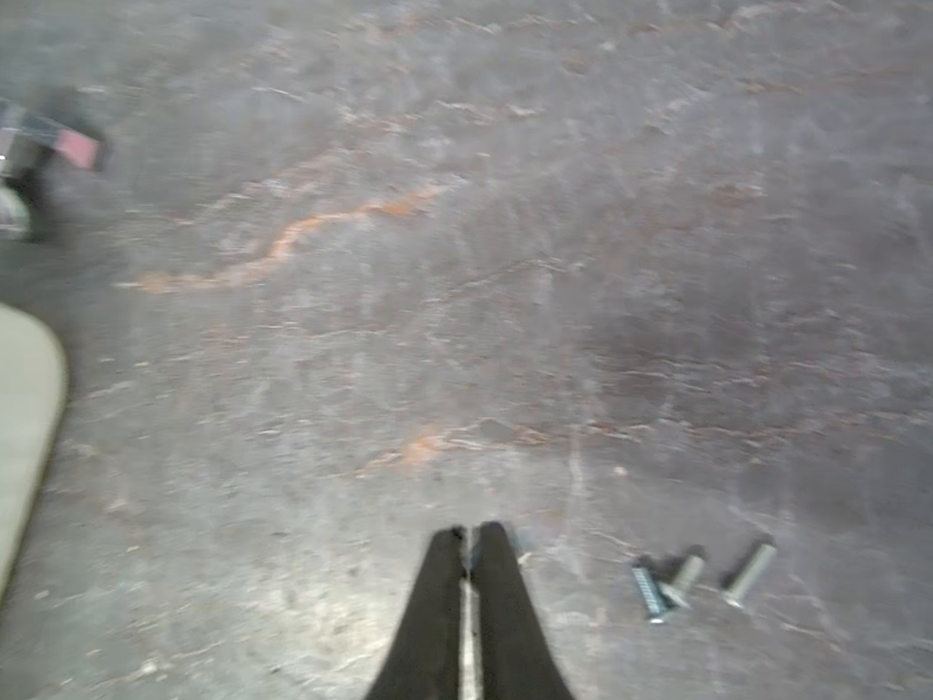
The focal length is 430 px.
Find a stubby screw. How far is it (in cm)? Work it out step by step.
Location: (674, 590)
Edge pixels: (672, 602), (689, 555)
Size in the image = √((689 − 672)² + (602 − 555)²) = 50 px
Real size ≈ 1.7 cm
Distance from the camera = focal length × real size ÷ size in the image = 430 × 1.7 ÷ 50 = 14.6 cm
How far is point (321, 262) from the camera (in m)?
0.206
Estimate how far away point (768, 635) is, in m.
0.143
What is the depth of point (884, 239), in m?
0.154
